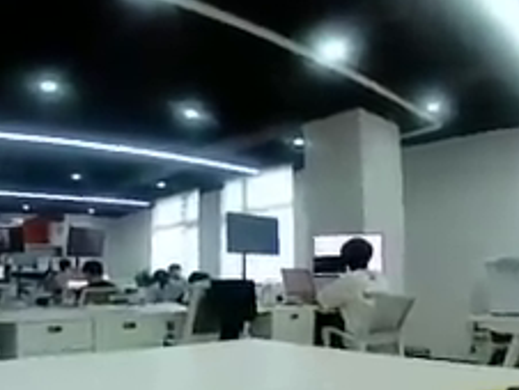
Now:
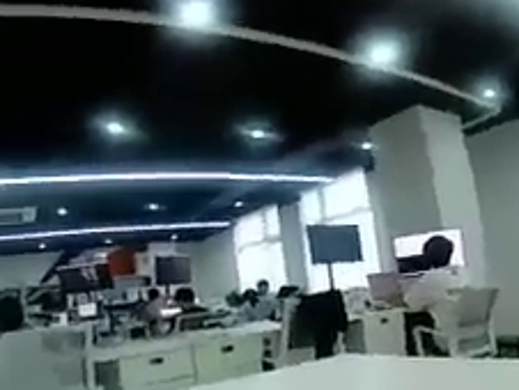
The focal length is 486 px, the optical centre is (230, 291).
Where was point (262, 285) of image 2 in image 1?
[174, 268]
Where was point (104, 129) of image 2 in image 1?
[41, 89]
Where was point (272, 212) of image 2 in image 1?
[193, 197]
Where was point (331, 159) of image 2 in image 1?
[261, 151]
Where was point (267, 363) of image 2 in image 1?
[170, 343]
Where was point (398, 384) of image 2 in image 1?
[312, 373]
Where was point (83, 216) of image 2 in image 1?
[5, 177]
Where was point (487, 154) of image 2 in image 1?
[422, 167]
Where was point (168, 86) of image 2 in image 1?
[111, 52]
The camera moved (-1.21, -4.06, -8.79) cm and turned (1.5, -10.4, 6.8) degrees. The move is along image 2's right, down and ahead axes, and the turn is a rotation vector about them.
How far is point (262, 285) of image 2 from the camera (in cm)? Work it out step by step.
Match in image 1: (174, 268)
Lens distortion: small
Without the rotation = (174, 268) rotated by (-1.5, 10.4, -6.8) degrees = (261, 282)
Disparity in y = 282 - 285 = -3 px, too small to triangulate
Estimated depth ~ 612.7 cm
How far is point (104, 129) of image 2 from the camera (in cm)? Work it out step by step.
Match in image 1: (41, 89)
Lens distortion: too large to triangulate
Estimated depth ~ 443.0 cm
